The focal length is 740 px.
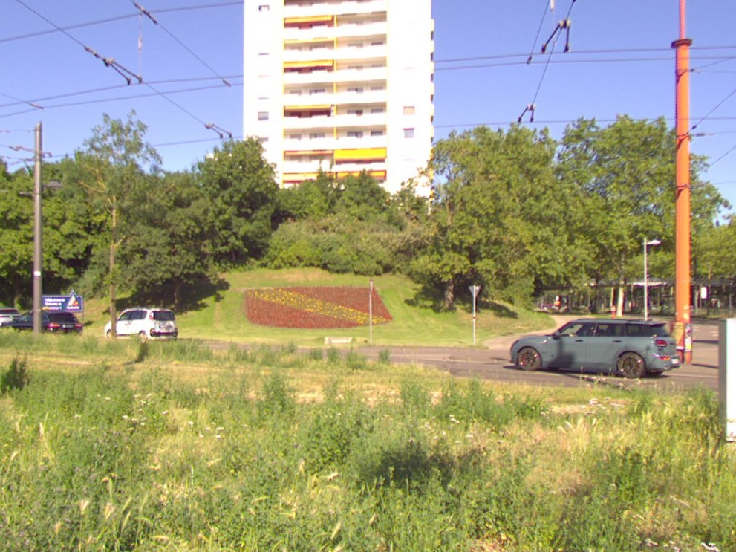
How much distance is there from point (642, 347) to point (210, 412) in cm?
1275

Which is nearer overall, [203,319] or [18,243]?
[203,319]

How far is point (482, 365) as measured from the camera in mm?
24078

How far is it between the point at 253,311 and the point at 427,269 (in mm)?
11026

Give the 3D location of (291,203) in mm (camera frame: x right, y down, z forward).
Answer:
(-6079, -5510, 58096)

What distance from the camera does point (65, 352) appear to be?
66.0ft

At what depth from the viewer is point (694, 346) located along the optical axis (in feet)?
60.9

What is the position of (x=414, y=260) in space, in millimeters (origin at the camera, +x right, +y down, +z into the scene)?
(3264, -1063, 54003)

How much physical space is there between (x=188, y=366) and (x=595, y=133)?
6650cm

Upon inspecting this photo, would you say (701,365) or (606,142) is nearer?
(701,365)

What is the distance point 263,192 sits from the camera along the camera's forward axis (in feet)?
170

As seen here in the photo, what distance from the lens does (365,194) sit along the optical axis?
63.1m

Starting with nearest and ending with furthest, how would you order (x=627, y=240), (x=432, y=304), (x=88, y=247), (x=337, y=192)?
1. (x=432, y=304)
2. (x=88, y=247)
3. (x=337, y=192)
4. (x=627, y=240)

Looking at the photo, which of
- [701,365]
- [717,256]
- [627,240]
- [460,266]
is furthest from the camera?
[717,256]

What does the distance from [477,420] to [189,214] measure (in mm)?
36359

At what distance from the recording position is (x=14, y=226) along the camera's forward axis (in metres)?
53.4

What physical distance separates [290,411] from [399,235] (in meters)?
46.9

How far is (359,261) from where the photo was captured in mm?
53462

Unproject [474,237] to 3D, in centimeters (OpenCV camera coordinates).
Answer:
(618, -221, 4496)

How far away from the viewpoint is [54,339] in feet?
76.9

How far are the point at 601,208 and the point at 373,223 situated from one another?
26.7m

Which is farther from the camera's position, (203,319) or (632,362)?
(203,319)

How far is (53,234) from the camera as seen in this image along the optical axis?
52.3m
